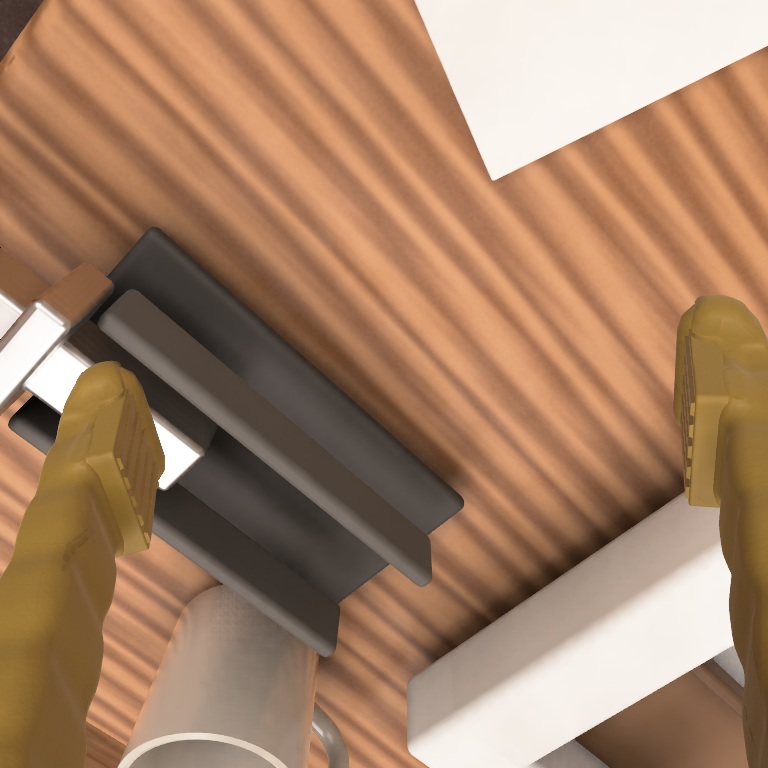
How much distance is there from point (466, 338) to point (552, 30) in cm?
12.1

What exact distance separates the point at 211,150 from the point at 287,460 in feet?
0.400

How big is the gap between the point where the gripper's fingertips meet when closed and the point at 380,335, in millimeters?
135

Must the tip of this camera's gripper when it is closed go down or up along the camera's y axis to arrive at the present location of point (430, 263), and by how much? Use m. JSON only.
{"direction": "up", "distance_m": 0.050}

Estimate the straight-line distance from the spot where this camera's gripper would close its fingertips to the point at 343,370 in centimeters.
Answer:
14.2

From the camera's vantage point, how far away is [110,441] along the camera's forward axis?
147 millimetres

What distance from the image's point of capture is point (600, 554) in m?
0.335

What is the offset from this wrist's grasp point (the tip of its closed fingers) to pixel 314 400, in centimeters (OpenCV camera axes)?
(-3.4, 0.6, 12.9)

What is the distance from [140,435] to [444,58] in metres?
0.175

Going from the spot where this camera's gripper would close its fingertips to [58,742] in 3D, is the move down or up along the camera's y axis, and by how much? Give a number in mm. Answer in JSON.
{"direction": "down", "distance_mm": 47}

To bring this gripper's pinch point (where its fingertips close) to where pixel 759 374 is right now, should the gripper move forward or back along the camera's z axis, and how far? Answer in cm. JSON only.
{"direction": "back", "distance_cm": 3.9}

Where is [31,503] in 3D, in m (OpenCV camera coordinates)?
(-0.065, 0.022, 0.133)

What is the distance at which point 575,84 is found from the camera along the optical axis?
10.32 inches

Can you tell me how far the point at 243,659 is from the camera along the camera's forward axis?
1.060ft

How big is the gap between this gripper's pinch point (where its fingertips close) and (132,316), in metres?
0.120

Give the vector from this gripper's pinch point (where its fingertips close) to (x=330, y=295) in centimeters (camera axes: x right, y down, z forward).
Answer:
(-2.7, -3.8, 12.5)

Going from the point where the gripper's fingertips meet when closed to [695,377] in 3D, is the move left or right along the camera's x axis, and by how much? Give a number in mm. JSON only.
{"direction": "right", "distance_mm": 54}

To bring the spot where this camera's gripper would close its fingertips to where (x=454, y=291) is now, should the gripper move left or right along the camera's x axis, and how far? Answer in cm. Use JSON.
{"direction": "right", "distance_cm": 2.4}

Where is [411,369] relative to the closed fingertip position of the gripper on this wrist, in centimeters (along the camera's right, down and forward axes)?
(0.7, -0.7, 14.0)

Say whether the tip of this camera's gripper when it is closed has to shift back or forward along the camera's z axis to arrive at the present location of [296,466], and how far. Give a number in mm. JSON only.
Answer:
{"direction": "forward", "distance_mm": 90}
